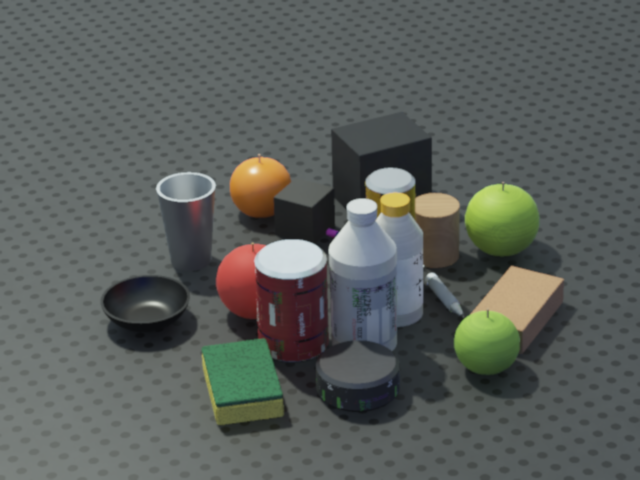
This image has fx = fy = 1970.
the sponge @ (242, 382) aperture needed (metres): 0.07
